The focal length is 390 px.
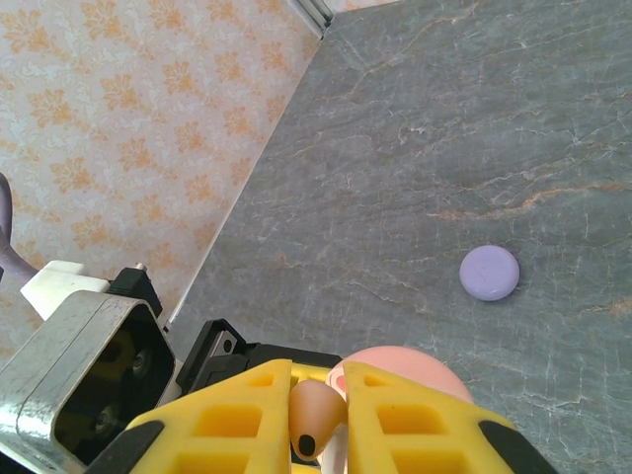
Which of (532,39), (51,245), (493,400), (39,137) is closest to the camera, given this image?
(493,400)

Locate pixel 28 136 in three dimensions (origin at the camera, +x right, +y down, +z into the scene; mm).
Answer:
(-403, -134, 527)

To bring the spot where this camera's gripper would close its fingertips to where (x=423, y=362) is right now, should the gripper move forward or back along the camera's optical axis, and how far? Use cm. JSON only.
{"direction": "forward", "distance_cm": 3.0}

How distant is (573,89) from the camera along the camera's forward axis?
365mm

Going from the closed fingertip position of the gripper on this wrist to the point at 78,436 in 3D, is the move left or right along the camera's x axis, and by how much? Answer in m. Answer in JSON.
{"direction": "left", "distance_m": 0.062}

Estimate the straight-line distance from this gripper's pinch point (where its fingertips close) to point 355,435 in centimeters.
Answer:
3.3

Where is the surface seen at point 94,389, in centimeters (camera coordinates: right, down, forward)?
(-5.9, 4.1, 10.0)

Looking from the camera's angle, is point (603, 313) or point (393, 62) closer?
point (603, 313)

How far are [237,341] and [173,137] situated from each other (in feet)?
1.807

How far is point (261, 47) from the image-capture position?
70.2 cm

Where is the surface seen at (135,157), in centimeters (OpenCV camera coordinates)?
(-29.9, -12.4, 62.3)

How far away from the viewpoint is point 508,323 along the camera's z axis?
12.78 inches

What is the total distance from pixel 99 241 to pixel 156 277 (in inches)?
4.76

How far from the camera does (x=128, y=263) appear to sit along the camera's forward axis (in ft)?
2.182

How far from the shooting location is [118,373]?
0.356 feet

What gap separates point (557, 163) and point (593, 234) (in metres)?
0.076

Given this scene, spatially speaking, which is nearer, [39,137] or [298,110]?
[39,137]

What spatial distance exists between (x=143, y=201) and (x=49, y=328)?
1.948 feet

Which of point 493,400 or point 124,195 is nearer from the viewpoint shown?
point 493,400

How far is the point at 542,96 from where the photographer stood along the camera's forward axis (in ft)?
1.255

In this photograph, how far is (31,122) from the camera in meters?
0.525

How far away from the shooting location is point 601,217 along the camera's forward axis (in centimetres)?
31.0

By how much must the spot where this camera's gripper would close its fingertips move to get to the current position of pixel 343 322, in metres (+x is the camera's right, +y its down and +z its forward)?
(0.026, 0.064, 0.339)

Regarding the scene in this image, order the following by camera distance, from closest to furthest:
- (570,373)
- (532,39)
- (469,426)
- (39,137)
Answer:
(469,426) < (570,373) < (532,39) < (39,137)

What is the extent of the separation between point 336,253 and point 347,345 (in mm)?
114

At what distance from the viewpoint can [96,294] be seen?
4.53 inches

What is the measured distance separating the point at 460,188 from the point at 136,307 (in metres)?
0.358
